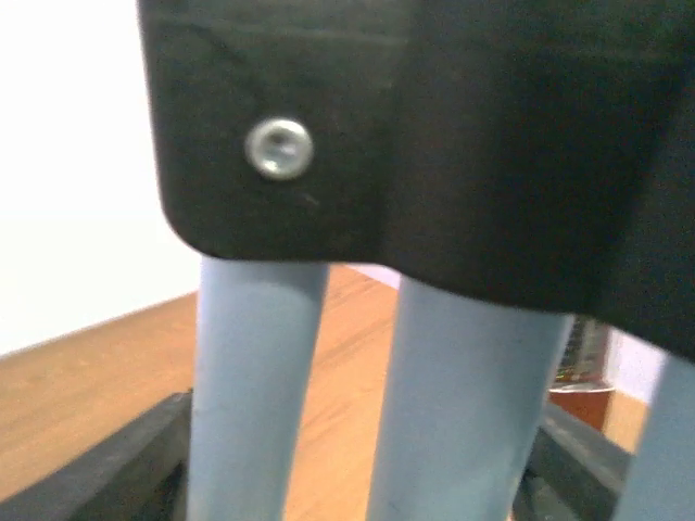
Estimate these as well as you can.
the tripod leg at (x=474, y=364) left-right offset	right 16 mm
